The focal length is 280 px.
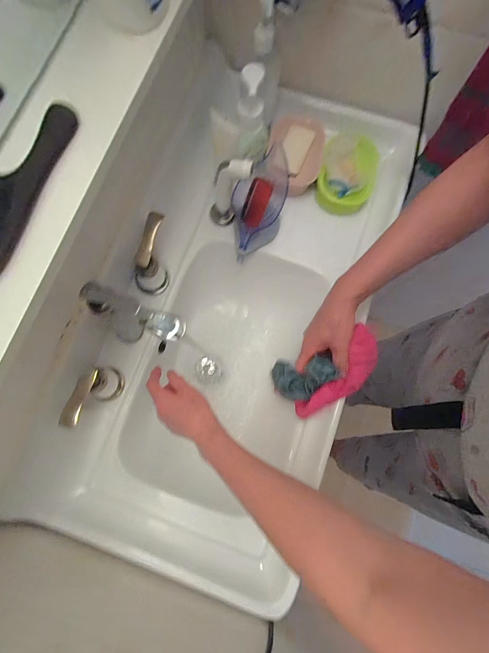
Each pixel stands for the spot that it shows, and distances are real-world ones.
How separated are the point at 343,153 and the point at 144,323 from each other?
501mm

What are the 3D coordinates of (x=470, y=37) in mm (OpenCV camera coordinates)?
(347, -441, 557)

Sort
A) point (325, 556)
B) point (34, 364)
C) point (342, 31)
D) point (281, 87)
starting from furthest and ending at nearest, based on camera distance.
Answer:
point (281, 87)
point (342, 31)
point (34, 364)
point (325, 556)

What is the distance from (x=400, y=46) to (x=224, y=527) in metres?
0.91

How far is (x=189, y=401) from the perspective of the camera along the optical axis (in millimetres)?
379

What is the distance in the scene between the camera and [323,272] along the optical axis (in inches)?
24.17

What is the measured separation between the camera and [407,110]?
28.63 inches

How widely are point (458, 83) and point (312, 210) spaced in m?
0.30

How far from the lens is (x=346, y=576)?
0.20 m

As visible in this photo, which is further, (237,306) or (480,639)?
(237,306)

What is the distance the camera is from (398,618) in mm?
170

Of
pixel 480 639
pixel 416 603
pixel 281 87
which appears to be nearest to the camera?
pixel 480 639

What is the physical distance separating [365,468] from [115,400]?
605mm

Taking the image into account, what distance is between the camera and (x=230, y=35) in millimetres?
604

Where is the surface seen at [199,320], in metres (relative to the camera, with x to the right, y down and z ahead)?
(-0.107, -0.005, 0.641)

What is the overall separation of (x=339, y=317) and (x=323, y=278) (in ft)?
0.63

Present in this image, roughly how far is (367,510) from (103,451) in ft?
2.42

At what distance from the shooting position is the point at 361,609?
17.8 cm

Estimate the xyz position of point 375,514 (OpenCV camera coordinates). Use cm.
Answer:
(35.8, 52.8, 75.5)

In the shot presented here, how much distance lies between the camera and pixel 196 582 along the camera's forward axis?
36.9cm

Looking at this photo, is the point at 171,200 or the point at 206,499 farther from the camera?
the point at 171,200

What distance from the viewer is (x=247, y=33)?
0.61m

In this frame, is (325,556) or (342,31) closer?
(325,556)
